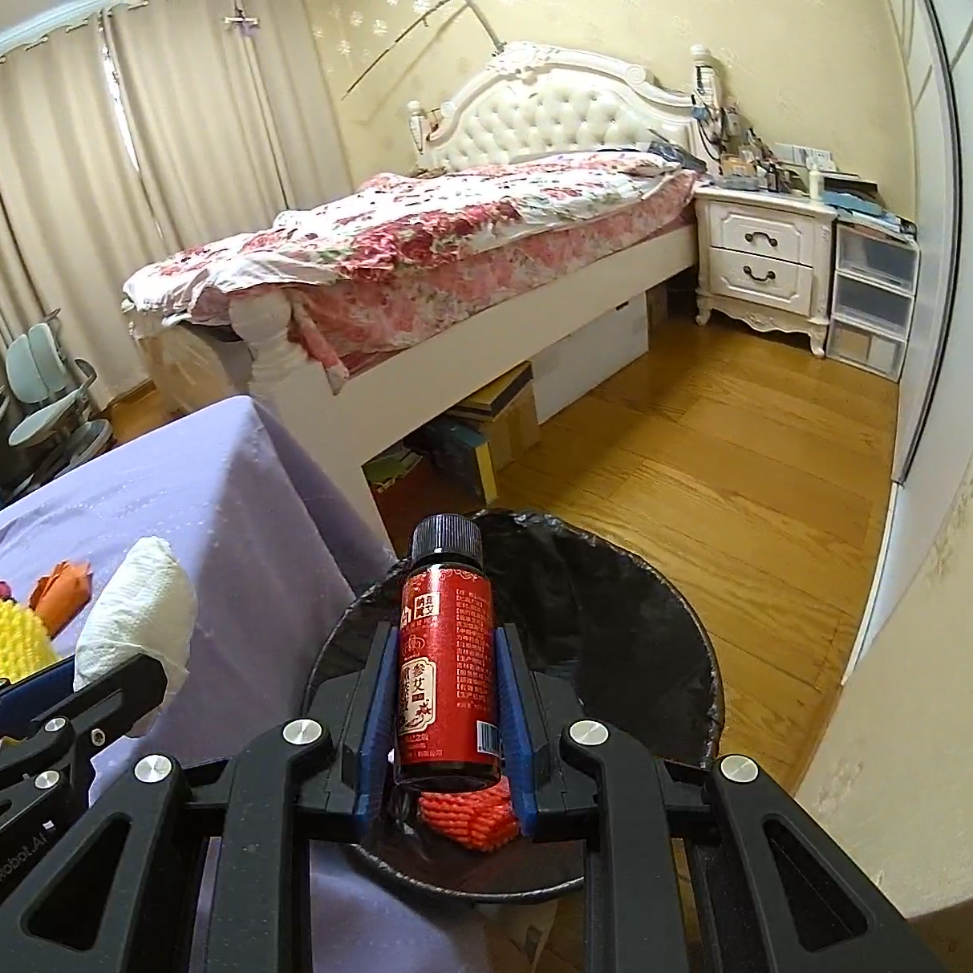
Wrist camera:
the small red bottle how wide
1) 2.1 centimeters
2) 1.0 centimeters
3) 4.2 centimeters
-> 1
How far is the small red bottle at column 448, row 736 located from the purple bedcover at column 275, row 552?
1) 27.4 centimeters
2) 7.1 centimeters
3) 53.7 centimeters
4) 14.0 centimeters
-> 1
